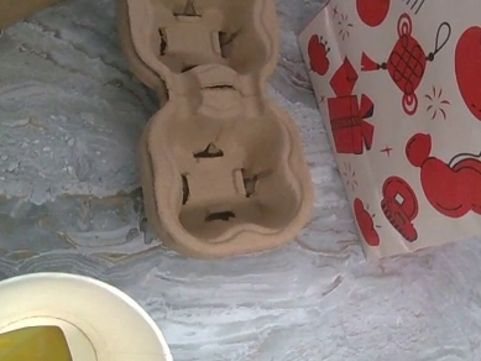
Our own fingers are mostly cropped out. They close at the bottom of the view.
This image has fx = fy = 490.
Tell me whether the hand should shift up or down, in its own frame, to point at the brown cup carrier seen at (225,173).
Down
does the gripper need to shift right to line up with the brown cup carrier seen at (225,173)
No
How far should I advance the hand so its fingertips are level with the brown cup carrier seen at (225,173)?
24.4 cm
